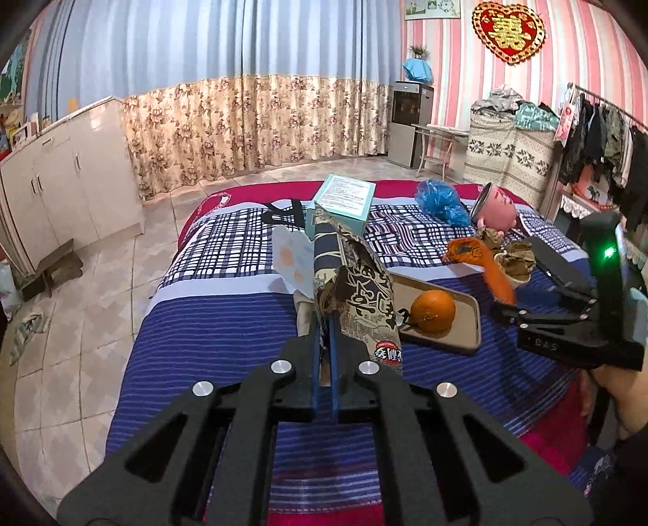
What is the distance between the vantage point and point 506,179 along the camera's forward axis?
1.586 meters

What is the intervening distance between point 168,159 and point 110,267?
1075 mm

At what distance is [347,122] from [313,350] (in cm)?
281.3

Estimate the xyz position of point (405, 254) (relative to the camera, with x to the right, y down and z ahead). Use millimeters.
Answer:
(100, -4, 294)

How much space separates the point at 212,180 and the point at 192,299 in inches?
83.27

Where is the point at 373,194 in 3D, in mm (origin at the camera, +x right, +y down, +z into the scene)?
(66, -84, 323)

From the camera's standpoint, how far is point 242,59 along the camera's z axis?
152.3 centimetres

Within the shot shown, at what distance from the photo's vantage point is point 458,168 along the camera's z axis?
7.151ft

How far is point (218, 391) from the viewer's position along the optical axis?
0.064 metres

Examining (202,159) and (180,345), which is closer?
(180,345)

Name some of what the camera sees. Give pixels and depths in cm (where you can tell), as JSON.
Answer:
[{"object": "white card", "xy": [292, 259]}, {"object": "wrapper", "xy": [482, 263], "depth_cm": 23.4}, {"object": "dark patterned snack bag", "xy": [357, 291], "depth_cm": 14.6}]

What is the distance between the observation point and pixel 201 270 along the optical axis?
252mm

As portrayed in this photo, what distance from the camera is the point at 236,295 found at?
0.751 ft

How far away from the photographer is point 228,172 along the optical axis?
205.5 centimetres

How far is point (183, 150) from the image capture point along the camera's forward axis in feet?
5.616

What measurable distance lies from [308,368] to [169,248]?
141.3 centimetres

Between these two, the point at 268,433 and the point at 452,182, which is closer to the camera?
the point at 268,433

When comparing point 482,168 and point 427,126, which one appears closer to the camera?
point 482,168
